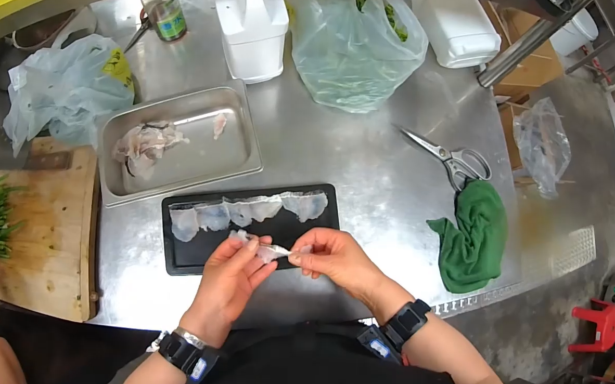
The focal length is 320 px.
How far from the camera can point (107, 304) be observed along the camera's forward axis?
453 mm

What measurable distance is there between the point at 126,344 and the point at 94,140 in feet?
1.349

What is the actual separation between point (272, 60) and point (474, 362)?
53.9 cm

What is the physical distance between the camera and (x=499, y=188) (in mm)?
573

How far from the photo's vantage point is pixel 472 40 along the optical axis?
514 millimetres

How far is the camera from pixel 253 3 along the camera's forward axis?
0.347 m

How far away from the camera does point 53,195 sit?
0.445 m

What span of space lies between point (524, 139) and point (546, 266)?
0.824 m

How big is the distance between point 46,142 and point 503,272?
918 mm

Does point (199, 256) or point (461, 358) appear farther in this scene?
point (199, 256)

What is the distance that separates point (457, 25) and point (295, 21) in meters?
0.320

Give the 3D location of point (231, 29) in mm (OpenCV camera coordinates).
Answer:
(-99, -218, 381)

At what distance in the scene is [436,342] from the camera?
1.071ft

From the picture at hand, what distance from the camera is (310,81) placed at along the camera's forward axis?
1.787 feet

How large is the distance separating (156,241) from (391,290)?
0.371m

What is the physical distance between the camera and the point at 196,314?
35.7 cm

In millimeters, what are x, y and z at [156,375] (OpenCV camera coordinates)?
(-174, 219, 300)

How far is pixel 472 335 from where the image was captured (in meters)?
1.291

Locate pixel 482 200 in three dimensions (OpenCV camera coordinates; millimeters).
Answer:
(334, 18, 544)

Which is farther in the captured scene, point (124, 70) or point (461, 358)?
point (124, 70)
